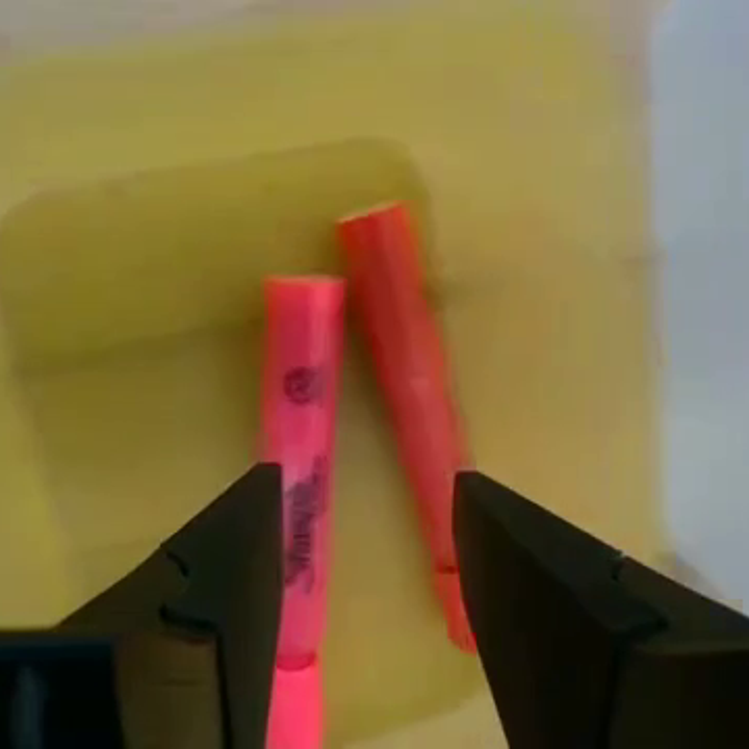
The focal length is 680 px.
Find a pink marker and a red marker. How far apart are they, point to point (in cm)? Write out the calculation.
Pink marker: at (302, 300), depth ~ 14.9 cm
Red marker: at (377, 236), depth ~ 15.9 cm
Offset in the image plane ~ 2.4 cm
Depth offset = 15.9 - 14.9 = 1.0 cm
Distance = sqrt(offset in the image plane**2 + depth offset**2) = sqrt(2.4**2 + 1.0**2) = 2.6 cm
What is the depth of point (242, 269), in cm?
16.3
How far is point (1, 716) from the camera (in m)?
0.04
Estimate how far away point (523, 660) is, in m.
0.08
